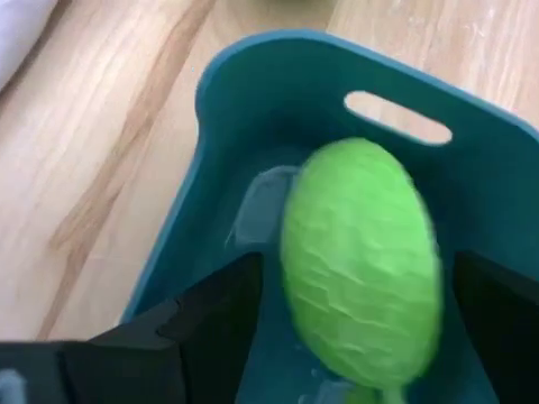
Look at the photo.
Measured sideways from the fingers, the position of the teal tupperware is 4 centimeters right.
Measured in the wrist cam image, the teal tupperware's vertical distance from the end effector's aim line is 2 centimeters up.
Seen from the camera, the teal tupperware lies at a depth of 11 centimeters.
